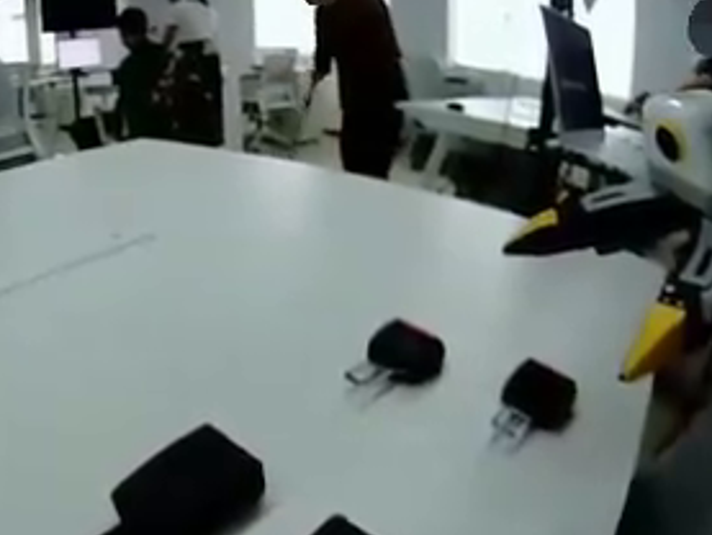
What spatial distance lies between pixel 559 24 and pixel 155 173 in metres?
0.802

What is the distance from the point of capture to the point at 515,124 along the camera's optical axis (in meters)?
2.094

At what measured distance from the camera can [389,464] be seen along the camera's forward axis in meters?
0.324

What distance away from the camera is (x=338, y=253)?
0.630m

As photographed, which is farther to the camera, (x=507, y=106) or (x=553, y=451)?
(x=507, y=106)

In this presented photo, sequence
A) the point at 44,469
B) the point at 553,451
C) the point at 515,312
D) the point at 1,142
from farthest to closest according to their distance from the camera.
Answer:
the point at 1,142 > the point at 515,312 > the point at 553,451 > the point at 44,469

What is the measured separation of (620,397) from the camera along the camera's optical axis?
0.414 meters

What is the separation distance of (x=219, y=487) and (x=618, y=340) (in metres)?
0.418

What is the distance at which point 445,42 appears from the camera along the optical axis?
14.956 ft

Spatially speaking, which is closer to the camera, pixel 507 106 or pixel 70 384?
pixel 70 384

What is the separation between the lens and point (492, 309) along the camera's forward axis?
533 millimetres

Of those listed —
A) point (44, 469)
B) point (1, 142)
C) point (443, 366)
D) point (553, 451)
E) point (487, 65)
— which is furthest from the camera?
point (487, 65)

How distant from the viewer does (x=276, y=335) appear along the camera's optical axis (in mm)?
452

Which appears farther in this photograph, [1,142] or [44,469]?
[1,142]

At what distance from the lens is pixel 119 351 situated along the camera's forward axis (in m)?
0.403

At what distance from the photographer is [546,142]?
0.987 metres

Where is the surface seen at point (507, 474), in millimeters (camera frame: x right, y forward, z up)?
(103, 324, -127)

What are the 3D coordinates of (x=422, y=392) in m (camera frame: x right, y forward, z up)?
(0.052, 0.400, -0.091)

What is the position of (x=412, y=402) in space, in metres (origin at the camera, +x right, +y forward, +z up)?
(0.043, 0.386, -0.096)

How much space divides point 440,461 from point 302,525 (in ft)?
0.341

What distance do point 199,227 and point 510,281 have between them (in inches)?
15.38

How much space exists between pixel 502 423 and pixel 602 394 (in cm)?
11.1

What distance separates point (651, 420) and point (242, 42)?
5931mm
